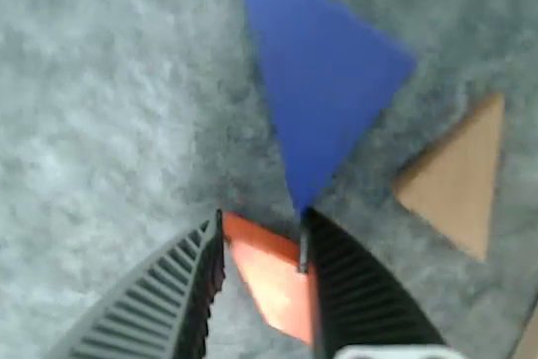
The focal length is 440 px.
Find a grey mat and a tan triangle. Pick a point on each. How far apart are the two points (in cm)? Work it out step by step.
Grey mat: at (71, 84), depth ≈ 10.3 cm
Tan triangle: at (455, 182), depth ≈ 10.9 cm
Difference across the image ≈ 9.4 cm
Depth difference = 10.9 - 10.3 = 0.6 cm
Straight-line distance = √(difference across the image² + depth difference²) = √(9.4² + 0.6²) = 9.4 cm
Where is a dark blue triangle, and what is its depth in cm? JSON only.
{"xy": [324, 103], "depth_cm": 10.1}
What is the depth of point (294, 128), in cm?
10.5
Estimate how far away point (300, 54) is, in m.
0.097
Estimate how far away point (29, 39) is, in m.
0.098
